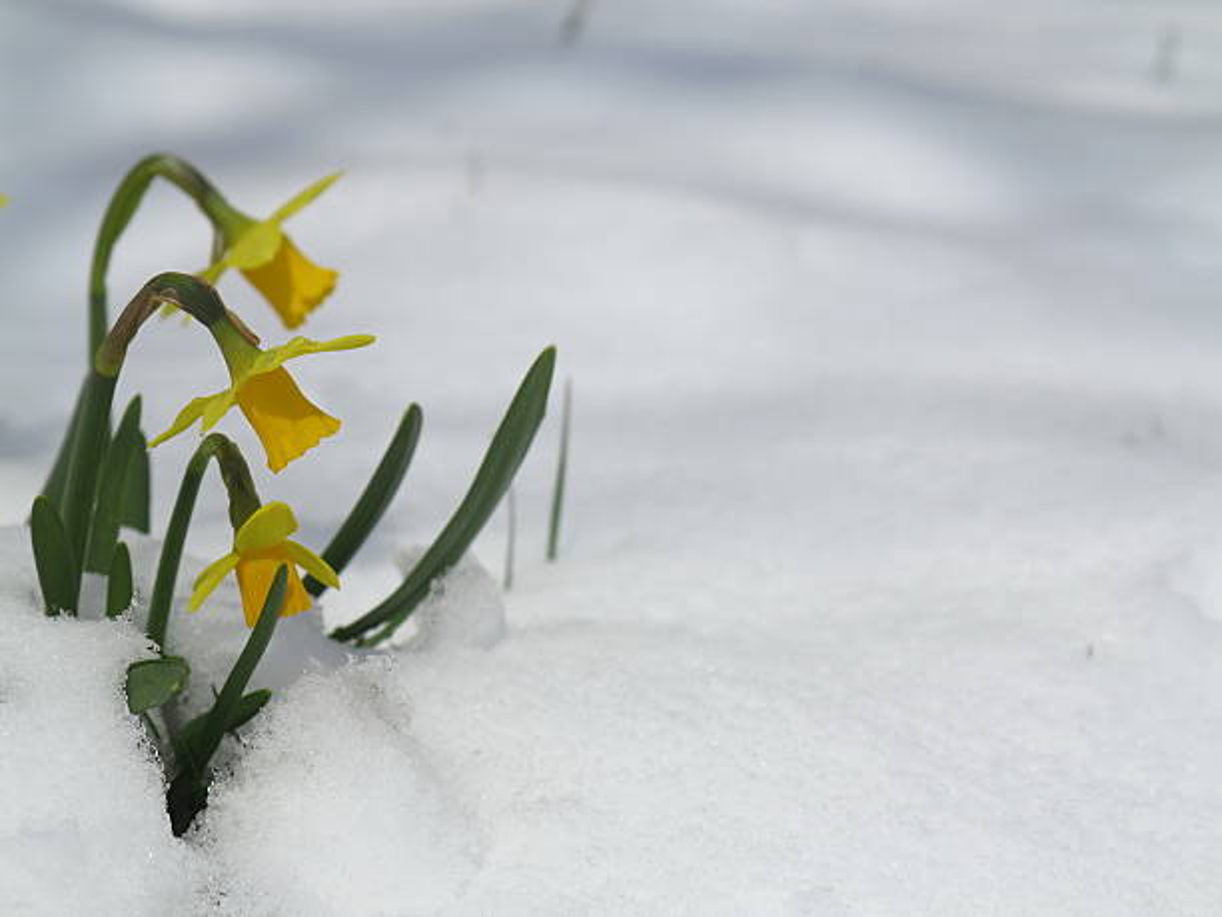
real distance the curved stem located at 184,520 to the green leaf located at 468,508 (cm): 8.4
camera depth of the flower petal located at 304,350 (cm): 57.0
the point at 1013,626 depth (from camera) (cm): 73.9
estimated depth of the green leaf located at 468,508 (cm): 64.9
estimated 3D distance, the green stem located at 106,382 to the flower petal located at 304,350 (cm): 6.4
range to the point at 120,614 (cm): 62.1
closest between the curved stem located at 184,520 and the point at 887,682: curved stem located at 184,520
